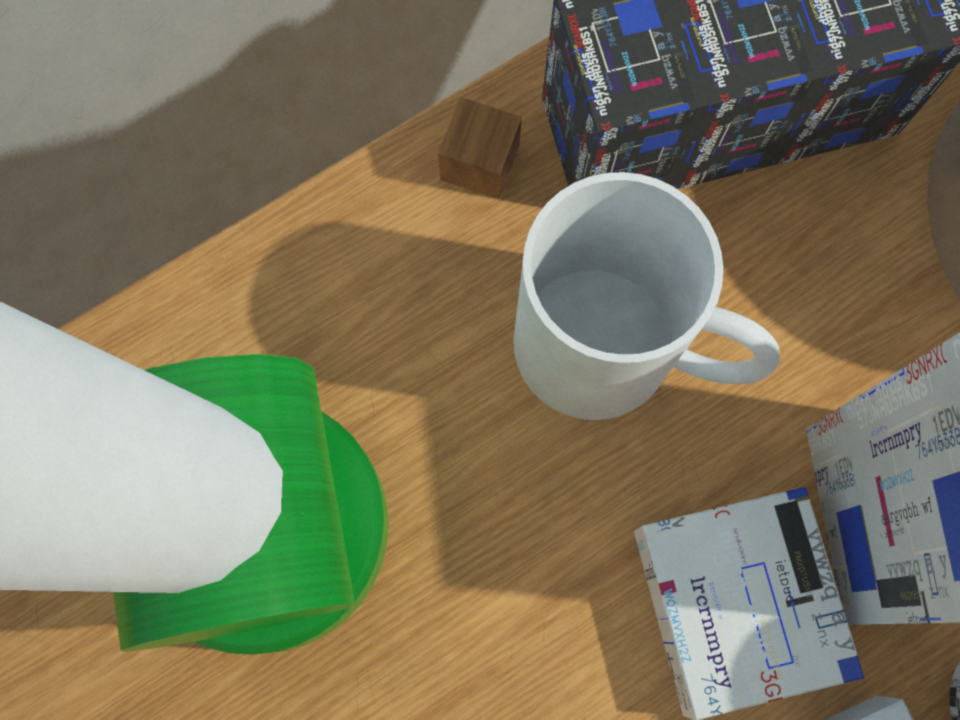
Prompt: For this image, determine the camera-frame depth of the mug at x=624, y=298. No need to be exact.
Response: Approx. 53 cm

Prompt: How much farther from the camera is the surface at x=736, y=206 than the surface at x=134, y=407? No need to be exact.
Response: Approx. 27 cm

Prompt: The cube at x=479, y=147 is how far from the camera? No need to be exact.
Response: Approx. 51 cm

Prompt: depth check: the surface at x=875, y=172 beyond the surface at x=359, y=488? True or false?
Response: True

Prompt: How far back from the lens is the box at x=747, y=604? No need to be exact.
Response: Approx. 47 cm

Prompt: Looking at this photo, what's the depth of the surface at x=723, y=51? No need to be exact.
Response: Approx. 46 cm

